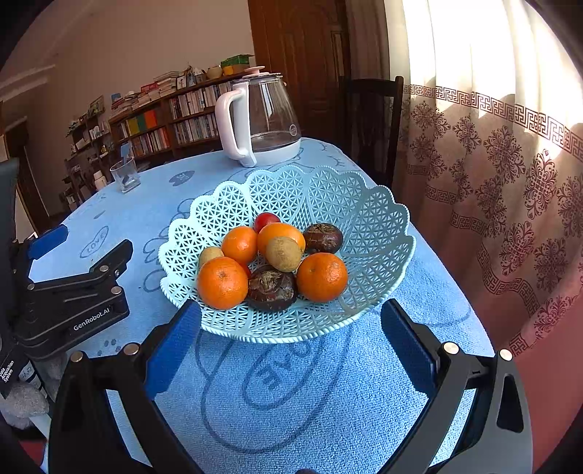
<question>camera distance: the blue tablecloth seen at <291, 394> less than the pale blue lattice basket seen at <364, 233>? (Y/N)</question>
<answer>Y</answer>
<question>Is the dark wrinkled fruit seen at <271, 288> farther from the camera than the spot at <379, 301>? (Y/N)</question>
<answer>Y</answer>
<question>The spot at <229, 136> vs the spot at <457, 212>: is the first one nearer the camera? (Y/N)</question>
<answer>Y</answer>
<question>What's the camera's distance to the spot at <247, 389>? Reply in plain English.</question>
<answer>Close to 12.3cm.</answer>
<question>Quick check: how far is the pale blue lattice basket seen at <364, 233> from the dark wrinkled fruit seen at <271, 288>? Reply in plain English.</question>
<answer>10.7cm</answer>
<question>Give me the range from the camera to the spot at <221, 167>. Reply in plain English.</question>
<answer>About 45.1cm from the camera.</answer>
